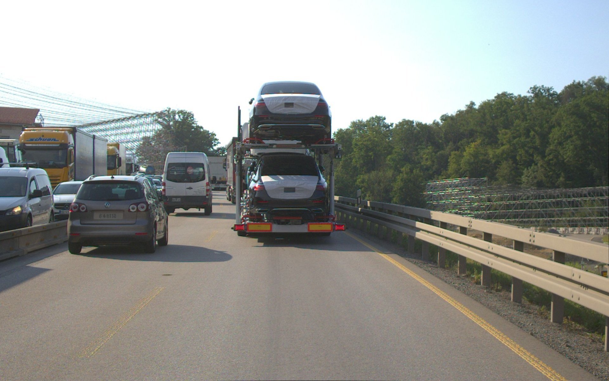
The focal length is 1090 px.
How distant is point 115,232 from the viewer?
20.6 meters

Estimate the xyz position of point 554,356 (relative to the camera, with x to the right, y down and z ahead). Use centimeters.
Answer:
(214, 143, 922)

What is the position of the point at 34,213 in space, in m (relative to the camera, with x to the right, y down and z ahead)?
(-6.30, 0.62, 25.48)

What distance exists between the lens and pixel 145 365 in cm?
863

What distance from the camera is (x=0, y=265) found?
18.4m

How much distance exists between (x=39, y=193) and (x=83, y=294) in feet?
42.2

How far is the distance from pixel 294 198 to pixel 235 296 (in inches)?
417

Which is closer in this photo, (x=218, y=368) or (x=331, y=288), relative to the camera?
(x=218, y=368)

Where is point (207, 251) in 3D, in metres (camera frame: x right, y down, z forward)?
(-1.92, 1.30, 22.03)

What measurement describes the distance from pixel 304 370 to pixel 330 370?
0.21m

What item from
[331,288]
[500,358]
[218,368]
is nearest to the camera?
[218,368]

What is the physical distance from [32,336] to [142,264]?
8.48 metres

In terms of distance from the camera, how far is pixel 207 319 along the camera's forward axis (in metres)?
11.5

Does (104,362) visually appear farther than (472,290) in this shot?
No

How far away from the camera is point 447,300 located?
1337cm

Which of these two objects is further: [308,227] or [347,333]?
[308,227]

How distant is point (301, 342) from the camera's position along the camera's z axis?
32.3 ft

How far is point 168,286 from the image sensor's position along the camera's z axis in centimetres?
1489

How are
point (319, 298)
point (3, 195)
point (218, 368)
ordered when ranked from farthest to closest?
point (3, 195)
point (319, 298)
point (218, 368)

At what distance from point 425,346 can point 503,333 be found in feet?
3.84

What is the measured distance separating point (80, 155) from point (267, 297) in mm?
39300

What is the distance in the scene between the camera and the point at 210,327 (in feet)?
35.6

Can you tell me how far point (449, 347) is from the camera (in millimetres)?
9633
